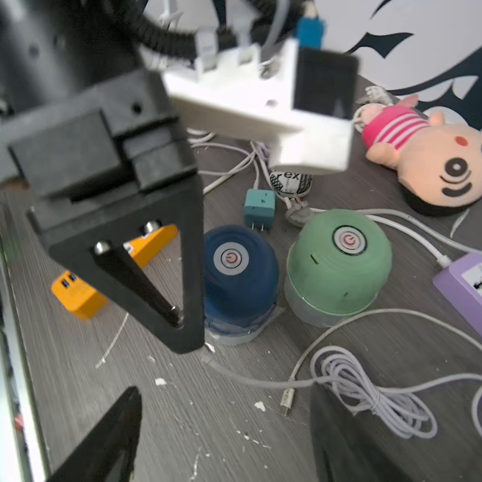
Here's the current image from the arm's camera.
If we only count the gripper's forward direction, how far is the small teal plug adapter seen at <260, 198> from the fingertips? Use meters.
Approx. 0.291 m.
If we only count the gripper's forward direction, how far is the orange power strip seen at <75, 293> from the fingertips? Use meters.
Approx. 0.187 m.
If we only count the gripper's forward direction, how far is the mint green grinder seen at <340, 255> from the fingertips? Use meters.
Approx. 0.133 m.
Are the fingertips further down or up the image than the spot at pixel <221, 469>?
In the image, the fingertips appear further up.
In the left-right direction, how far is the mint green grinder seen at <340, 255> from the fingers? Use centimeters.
8.9 cm right or so.
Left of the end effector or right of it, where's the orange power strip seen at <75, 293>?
Should be left.
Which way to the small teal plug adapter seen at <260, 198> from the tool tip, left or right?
Right, judging by the image.
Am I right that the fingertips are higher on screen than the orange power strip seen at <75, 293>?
No.
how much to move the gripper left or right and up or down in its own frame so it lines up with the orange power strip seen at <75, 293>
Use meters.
Move 0.179 m left and 0.097 m down.
